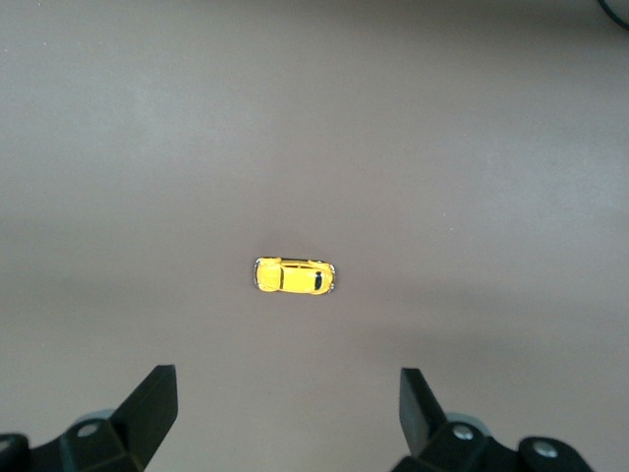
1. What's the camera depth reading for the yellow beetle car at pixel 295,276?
50.6cm
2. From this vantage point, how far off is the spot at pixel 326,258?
53.9cm
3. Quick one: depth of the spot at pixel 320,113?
51.4cm
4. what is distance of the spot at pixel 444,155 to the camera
51.9cm
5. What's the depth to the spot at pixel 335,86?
50.9cm
